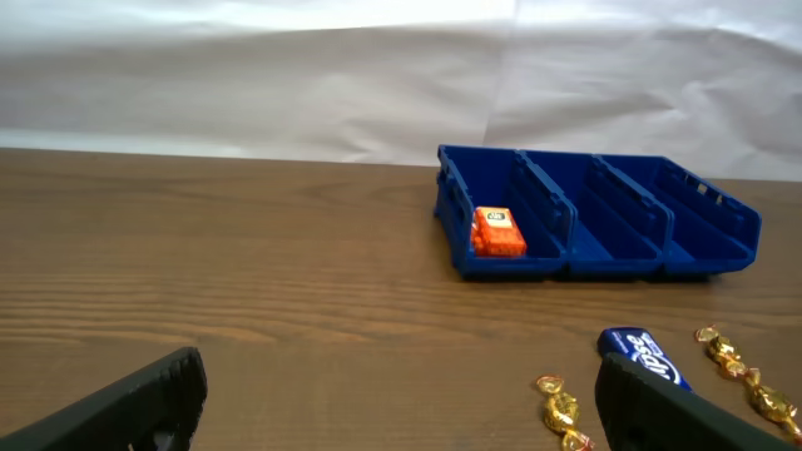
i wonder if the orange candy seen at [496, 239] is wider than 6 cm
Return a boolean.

false

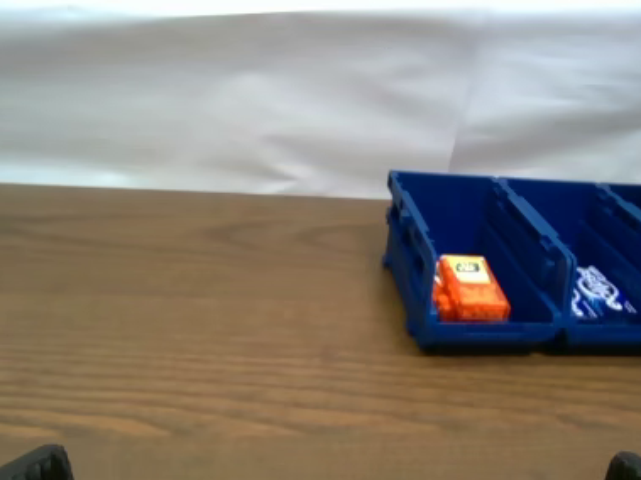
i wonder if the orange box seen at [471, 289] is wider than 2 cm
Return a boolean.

true

